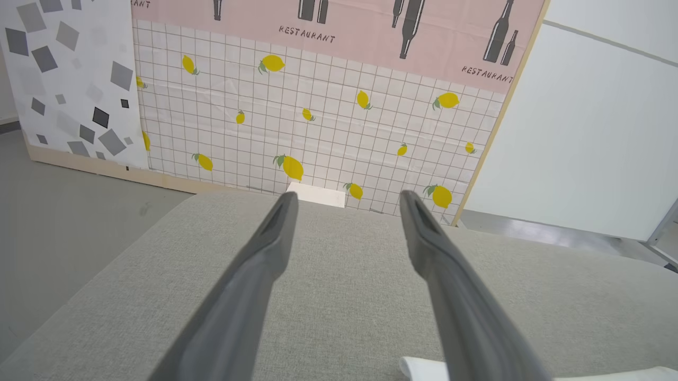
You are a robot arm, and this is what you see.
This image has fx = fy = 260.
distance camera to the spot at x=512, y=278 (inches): 14.9
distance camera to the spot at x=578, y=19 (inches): 33.7
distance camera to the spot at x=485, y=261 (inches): 16.0
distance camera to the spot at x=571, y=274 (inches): 16.3
